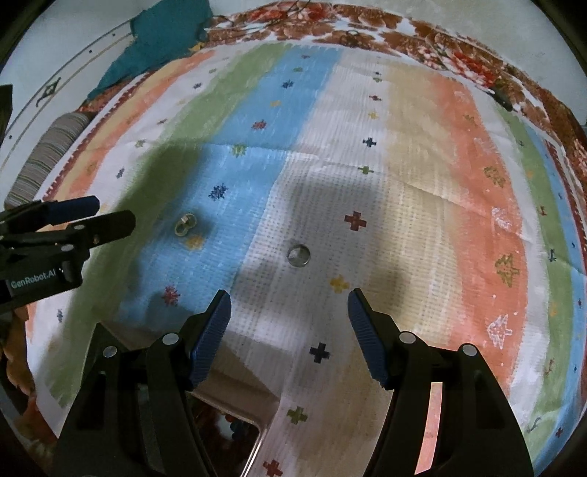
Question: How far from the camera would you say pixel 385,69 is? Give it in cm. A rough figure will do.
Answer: 33 cm

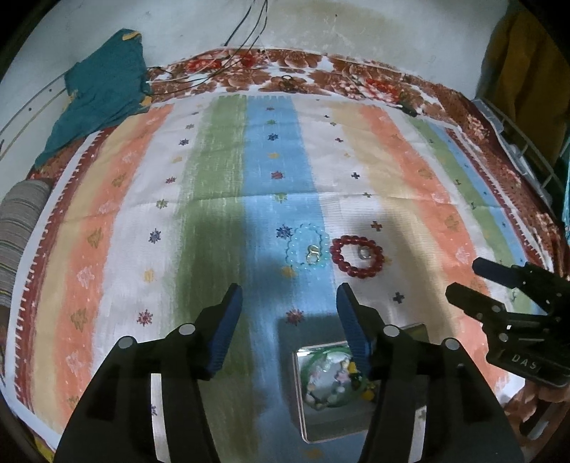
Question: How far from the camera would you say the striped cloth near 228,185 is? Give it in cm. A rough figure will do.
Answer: 34 cm

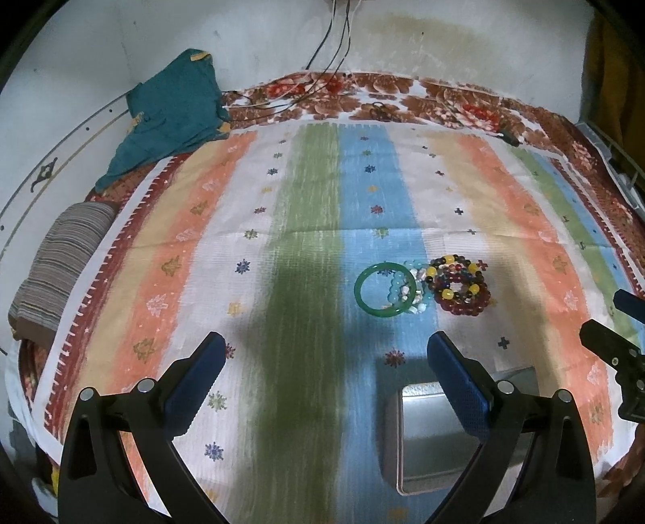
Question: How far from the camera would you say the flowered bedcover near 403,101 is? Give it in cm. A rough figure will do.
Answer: 64 cm

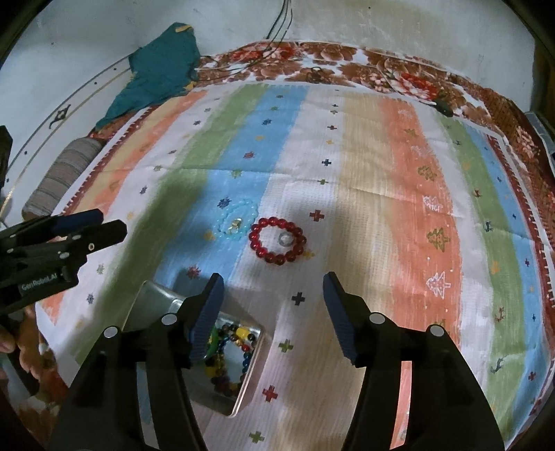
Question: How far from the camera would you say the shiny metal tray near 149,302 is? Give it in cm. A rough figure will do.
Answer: 20 cm

